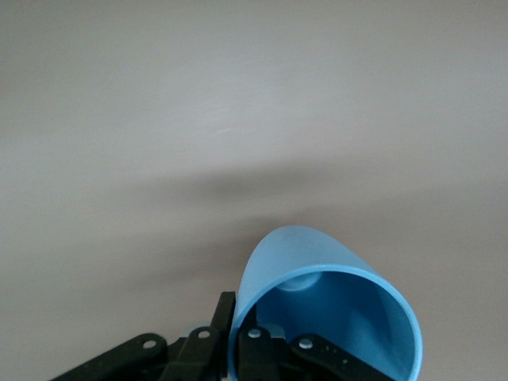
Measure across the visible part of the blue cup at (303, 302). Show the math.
Physical size ≈ 7.1 cm
Edges: (237, 302), (408, 303)
Apparent size = √((408 − 237)² + (303 − 302)²) = 171 px
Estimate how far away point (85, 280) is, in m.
0.335
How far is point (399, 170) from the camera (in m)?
0.318
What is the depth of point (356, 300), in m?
0.186
